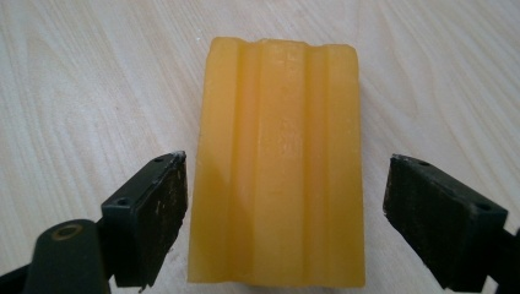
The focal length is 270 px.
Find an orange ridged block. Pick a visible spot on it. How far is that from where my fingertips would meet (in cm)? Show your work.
Where the fingertips would meet: at (280, 162), depth: about 11.2 cm
Orange ridged block: at (276, 235), depth: about 10.8 cm
Forward = object depth - fingertip depth = 10.8 - 11.2 = -0.4 cm
Right of the fingertips: about -0.2 cm
Down from the fingertips: about 3.0 cm
Distance = sqrt(forward^2 + right^2 + down^2) = sqrt((-0.4)^2 + (-0.2)^2 + 3.0^2) = 3.0 cm
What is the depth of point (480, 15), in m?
0.17
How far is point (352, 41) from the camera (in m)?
0.16
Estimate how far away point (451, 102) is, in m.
0.16
